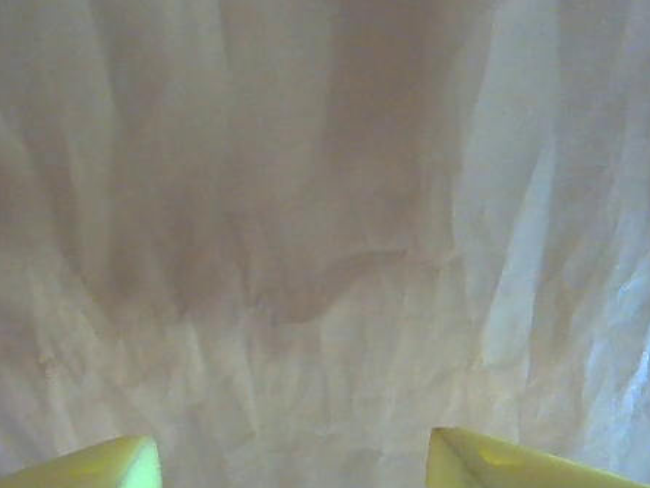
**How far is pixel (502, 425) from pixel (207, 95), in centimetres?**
8.2 cm

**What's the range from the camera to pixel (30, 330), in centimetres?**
10.3 cm

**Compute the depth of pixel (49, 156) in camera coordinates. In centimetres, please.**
8.6 cm

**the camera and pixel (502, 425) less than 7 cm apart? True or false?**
false

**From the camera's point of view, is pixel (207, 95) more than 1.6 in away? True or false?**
true

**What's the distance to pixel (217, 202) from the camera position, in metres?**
0.090 m

